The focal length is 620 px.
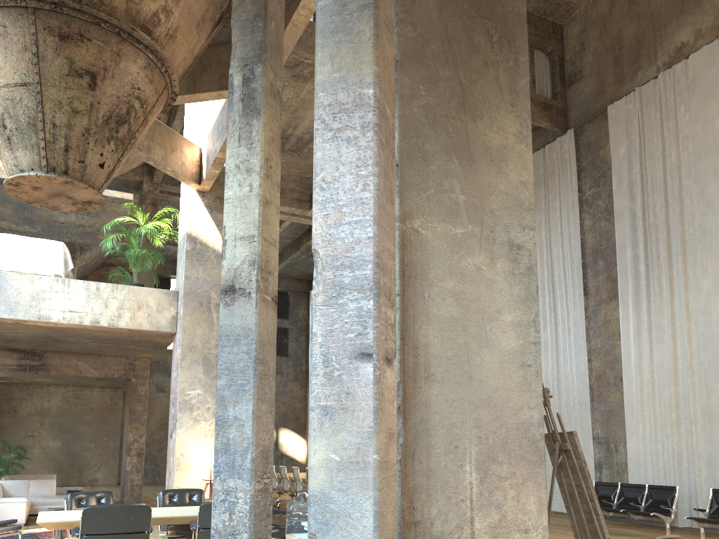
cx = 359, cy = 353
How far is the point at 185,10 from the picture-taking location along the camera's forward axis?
5.59m

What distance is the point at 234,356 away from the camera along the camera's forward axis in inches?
174

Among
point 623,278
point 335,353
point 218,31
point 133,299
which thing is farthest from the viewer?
point 623,278

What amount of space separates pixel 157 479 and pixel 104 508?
20684 millimetres

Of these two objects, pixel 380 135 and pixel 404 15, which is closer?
pixel 380 135

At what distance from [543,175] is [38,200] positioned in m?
12.2

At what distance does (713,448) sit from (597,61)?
878 cm

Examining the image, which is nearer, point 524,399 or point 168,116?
point 524,399

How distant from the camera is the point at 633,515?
34.6 ft

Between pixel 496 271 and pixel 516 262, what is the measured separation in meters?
0.19

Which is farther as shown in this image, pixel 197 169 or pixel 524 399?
pixel 197 169

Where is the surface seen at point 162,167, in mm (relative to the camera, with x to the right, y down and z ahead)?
(-3028, -2854, 9487)

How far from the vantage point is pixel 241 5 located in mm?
4884

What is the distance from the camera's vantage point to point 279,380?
2813 centimetres

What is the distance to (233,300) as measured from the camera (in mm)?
4500

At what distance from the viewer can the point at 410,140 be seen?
3.89m

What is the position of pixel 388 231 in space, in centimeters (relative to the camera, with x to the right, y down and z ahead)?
(14, -58, 296)

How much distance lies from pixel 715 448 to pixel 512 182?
850 cm

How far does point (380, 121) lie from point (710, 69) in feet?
36.1

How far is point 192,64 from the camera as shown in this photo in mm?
6326

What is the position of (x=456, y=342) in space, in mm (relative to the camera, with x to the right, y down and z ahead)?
(598, -67, 3824)

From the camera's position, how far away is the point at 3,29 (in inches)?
192

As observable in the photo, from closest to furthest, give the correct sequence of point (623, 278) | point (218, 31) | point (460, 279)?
point (460, 279)
point (218, 31)
point (623, 278)
